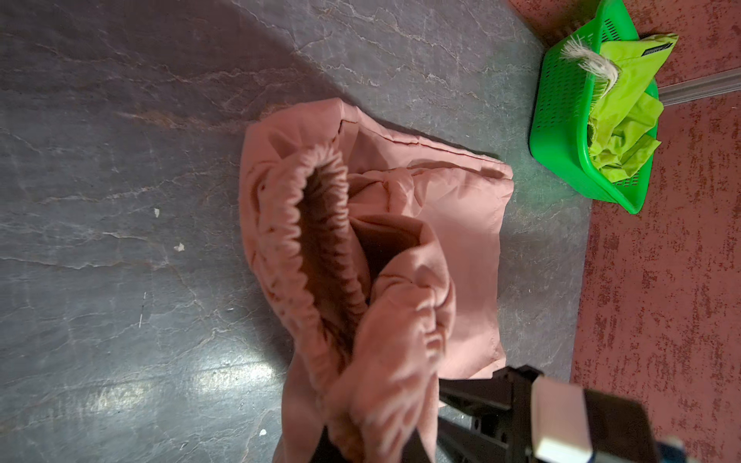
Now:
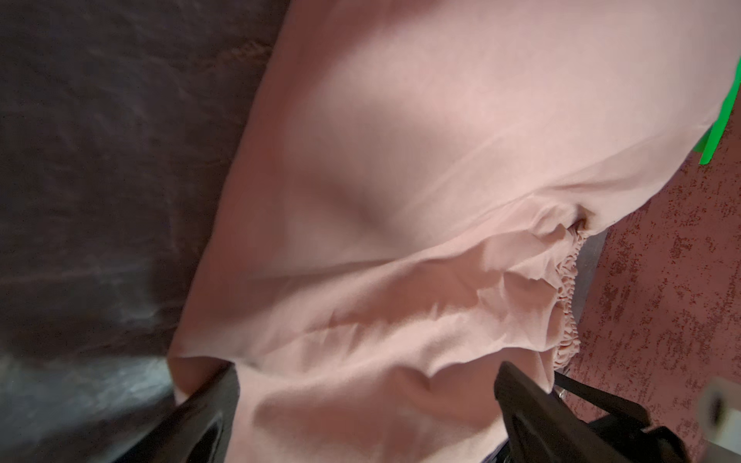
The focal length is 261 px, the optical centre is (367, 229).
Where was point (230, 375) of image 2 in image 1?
moved
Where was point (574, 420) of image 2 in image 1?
on the gripper
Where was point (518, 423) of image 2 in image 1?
on the gripper
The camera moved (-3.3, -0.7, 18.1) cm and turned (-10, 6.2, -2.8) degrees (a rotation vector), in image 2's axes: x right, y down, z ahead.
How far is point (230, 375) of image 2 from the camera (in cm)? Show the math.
Same point in image 1: it moved, so can't triangulate
Depth by eye ≈ 8.9 cm
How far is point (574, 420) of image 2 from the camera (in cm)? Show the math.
Same point in image 1: it moves with the camera, so can't triangulate
Depth by eye ≈ 6.7 cm
